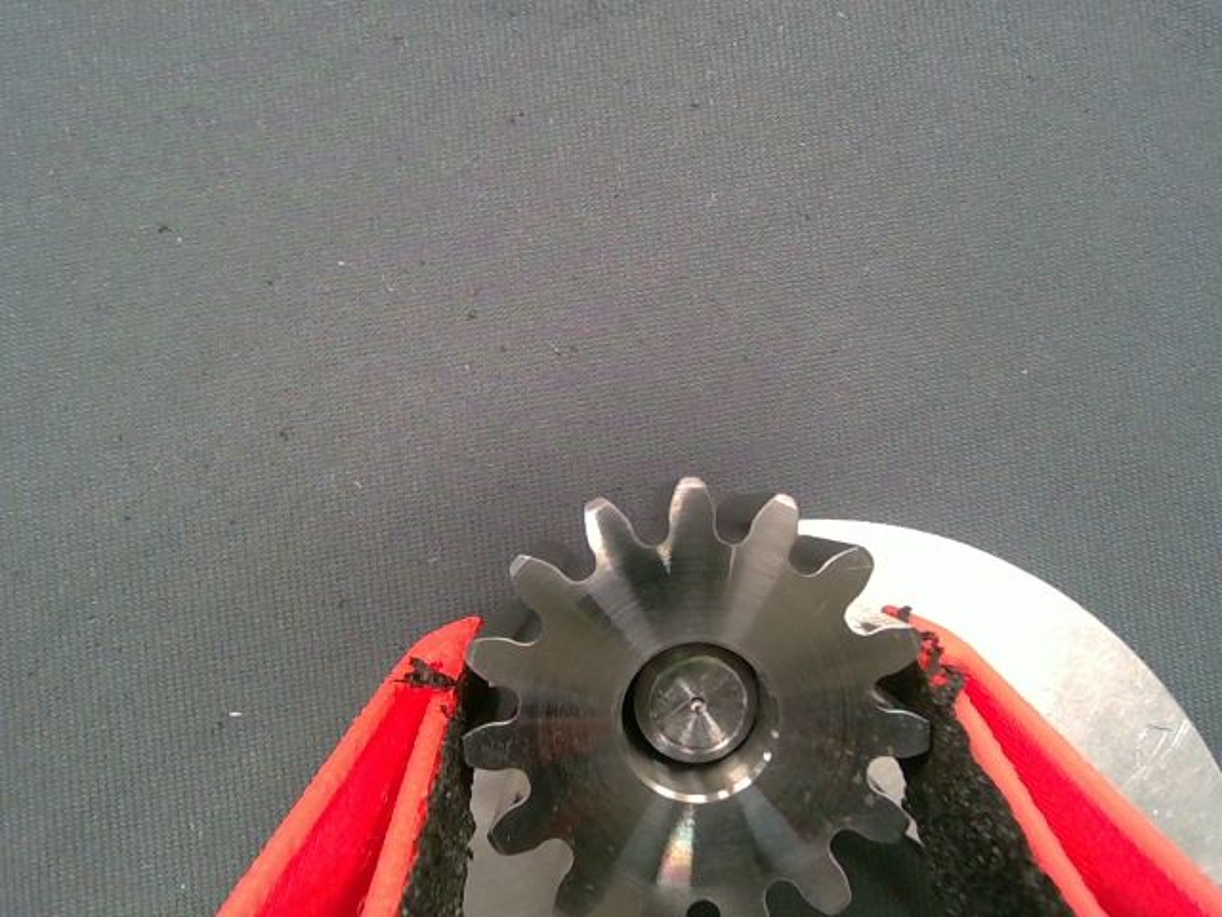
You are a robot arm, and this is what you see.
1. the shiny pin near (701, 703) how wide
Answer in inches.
Just about 0.5 in.
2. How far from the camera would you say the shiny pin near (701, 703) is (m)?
The camera is 0.076 m from the shiny pin near (701, 703).
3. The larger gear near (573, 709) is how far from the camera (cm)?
Depth: 7.5 cm.
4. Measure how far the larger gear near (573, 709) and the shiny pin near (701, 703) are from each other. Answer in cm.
1.3 cm or so.
